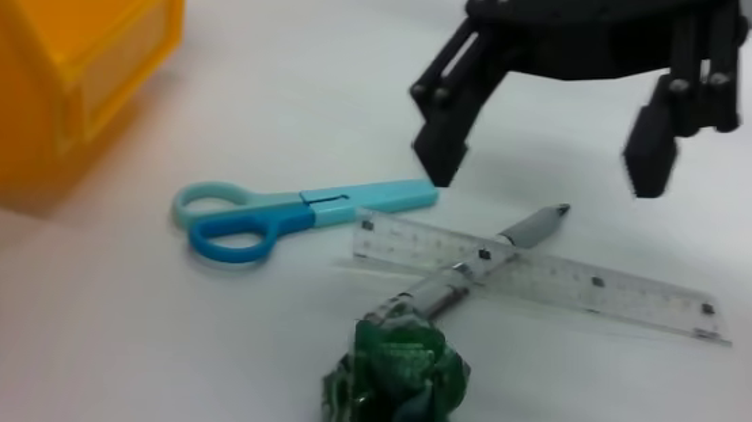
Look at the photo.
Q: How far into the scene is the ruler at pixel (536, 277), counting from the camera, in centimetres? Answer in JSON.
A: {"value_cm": 34.7}
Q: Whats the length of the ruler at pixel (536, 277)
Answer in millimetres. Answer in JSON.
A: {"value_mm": 159}
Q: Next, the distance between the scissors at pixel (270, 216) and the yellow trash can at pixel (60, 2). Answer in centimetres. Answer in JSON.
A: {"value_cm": 16.3}
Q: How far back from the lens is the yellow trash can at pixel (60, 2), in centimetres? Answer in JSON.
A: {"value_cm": 40.2}
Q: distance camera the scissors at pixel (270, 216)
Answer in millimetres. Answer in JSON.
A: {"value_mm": 338}
